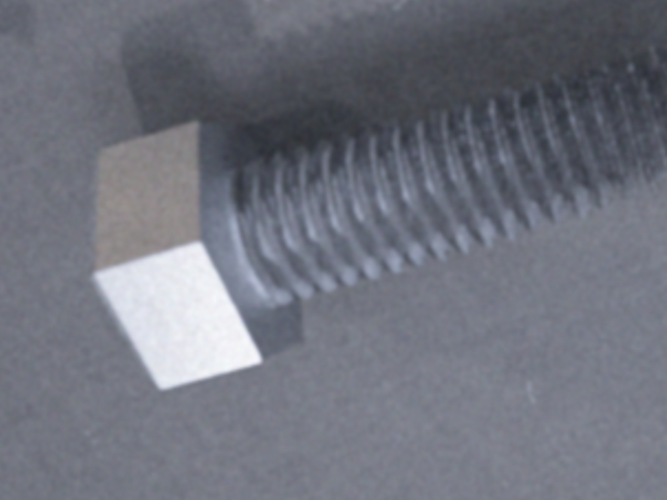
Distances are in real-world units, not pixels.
Input: Tell me the distance between point <308, 357> and point <405, 255>.
Output: 4 centimetres.
Input: Camera distance of the bolt located at <378, 200>?
Output: 11 centimetres.
Input: Please estimate how far point <429, 266> lies from the bolt located at <378, 200>.
Output: 3 centimetres.
Input: please estimate depth for point <65, 425>
Output: 15 centimetres.
Input: Which one's nearer, point <429, 266> or point <405, 255>?
Output: Point <405, 255>.
